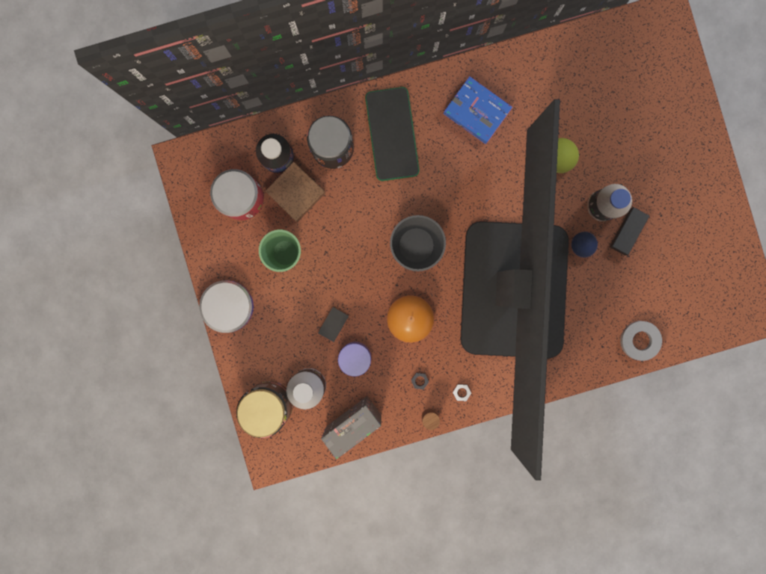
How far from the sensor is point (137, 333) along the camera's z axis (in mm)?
2788

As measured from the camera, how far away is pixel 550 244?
160.7cm

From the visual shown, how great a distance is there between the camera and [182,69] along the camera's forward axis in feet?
6.141

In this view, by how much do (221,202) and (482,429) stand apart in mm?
1099

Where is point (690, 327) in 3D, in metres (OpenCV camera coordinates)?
(0.506, 0.067, 2.019)

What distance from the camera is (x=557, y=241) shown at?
2009 mm

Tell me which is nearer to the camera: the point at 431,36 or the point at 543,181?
the point at 543,181

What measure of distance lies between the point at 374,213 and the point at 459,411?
0.356 meters

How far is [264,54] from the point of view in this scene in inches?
76.06

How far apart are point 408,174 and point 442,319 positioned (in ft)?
0.804

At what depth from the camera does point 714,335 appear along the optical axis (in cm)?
201.9

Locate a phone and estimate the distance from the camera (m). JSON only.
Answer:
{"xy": [392, 134], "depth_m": 2.011}

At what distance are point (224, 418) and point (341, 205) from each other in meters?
0.929

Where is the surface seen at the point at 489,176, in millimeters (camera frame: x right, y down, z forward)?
(176, -183, 2019)

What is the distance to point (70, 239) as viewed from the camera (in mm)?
2788

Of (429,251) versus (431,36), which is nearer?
(429,251)

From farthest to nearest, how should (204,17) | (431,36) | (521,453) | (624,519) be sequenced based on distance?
1. (624,519)
2. (431,36)
3. (521,453)
4. (204,17)

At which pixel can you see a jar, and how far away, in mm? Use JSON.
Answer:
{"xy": [331, 141], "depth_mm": 1869}

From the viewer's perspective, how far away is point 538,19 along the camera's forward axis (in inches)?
92.03
